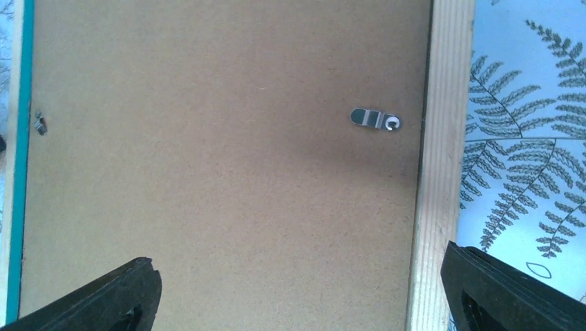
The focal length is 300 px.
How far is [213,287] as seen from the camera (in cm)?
17.4

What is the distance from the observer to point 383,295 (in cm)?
14.0

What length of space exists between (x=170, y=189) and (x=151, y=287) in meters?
0.105

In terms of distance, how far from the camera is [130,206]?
0.202 m

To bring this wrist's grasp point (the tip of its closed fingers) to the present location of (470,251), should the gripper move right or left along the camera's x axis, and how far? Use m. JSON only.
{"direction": "right", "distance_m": 0.049}

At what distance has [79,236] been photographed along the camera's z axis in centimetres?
22.4

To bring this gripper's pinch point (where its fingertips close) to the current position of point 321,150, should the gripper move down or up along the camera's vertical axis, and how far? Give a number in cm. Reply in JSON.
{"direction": "up", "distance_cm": 4.3}

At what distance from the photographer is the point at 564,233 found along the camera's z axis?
0.393 ft

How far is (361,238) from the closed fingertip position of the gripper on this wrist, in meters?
0.058

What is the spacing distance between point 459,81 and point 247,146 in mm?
109

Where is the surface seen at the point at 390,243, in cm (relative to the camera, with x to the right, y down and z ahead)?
(4.5, 3.6, 13.9)

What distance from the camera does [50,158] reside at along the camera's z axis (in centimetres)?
24.0

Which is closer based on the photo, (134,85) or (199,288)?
(199,288)

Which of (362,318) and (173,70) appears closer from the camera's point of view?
(362,318)

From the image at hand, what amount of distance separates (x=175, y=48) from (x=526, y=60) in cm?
18.9

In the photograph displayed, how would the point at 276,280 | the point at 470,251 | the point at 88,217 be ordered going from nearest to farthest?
the point at 470,251, the point at 276,280, the point at 88,217

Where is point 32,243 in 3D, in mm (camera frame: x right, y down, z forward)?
(-222, 64, 249)

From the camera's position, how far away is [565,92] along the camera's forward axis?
0.393ft

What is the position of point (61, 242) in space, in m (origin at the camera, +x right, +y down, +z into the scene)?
(-0.184, 0.059, 0.233)

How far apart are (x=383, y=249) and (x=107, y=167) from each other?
0.194 metres

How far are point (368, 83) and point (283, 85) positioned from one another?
45 millimetres

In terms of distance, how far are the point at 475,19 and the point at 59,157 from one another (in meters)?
0.294

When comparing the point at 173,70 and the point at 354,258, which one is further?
the point at 173,70

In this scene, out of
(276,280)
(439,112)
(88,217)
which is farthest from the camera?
(88,217)

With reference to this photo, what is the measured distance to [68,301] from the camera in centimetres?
6.4

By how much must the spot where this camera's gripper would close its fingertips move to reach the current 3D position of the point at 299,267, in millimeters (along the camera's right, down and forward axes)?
(1, 18, 59)

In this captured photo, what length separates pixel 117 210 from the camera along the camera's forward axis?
0.207 meters
